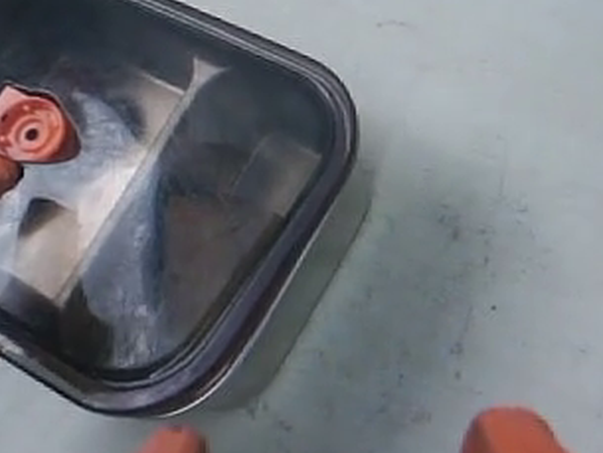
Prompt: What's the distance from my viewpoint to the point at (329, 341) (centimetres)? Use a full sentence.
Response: The point at (329, 341) has a depth from the camera of 41.2 centimetres.

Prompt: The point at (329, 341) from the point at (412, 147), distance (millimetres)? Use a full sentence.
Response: Measured point to point, the point at (329, 341) and the point at (412, 147) are 94 millimetres apart.

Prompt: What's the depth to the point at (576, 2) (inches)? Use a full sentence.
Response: The depth of the point at (576, 2) is 16.8 inches.

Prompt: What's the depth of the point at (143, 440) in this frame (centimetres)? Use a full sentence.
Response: In camera coordinates, the point at (143, 440) has a depth of 42.8 centimetres.

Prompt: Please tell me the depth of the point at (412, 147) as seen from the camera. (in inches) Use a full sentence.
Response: The point at (412, 147) appears at a camera distance of 17.0 inches.

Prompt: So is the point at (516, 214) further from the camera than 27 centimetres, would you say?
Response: yep

